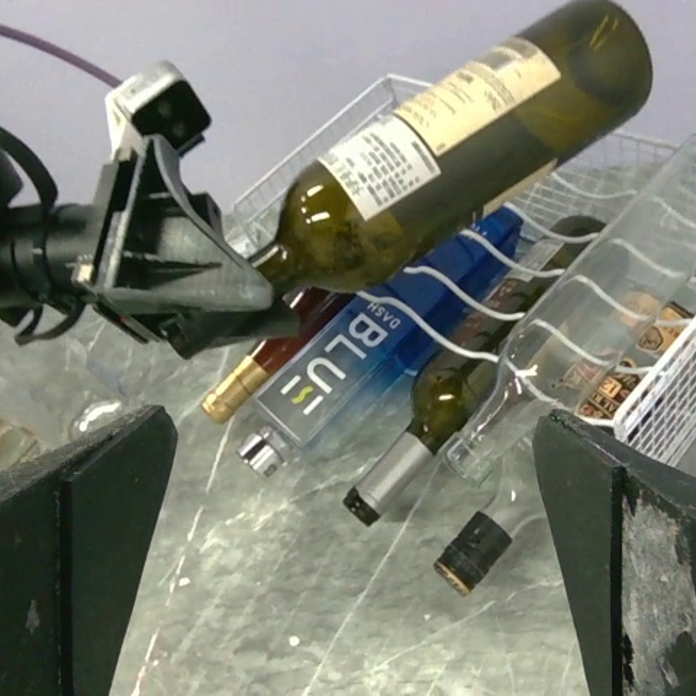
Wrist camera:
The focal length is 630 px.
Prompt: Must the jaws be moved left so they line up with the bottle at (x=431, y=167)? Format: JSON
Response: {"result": false}

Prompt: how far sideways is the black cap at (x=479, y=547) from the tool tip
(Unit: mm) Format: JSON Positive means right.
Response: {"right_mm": 69}

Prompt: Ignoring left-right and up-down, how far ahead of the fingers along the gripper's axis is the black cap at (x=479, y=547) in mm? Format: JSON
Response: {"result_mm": 73}

